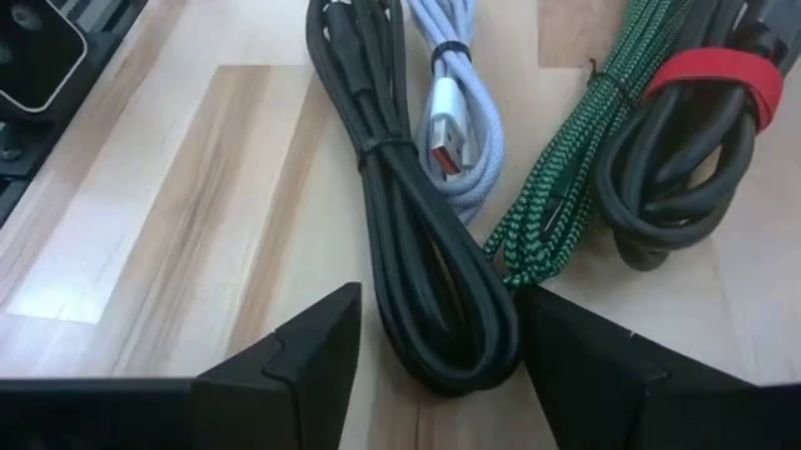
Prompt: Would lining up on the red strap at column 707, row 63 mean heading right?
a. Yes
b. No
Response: a

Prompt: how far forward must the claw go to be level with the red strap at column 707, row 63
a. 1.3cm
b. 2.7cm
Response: b

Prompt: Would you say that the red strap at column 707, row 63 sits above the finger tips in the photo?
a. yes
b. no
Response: a

